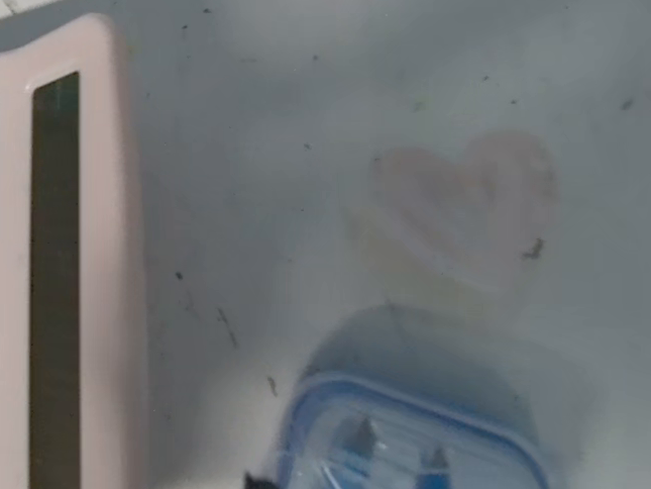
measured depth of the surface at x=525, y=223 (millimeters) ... 167
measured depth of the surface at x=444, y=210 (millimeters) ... 167
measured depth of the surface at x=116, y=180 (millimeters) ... 121
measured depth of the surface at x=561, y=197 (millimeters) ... 167
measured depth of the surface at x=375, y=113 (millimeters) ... 169
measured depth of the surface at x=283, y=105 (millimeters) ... 169
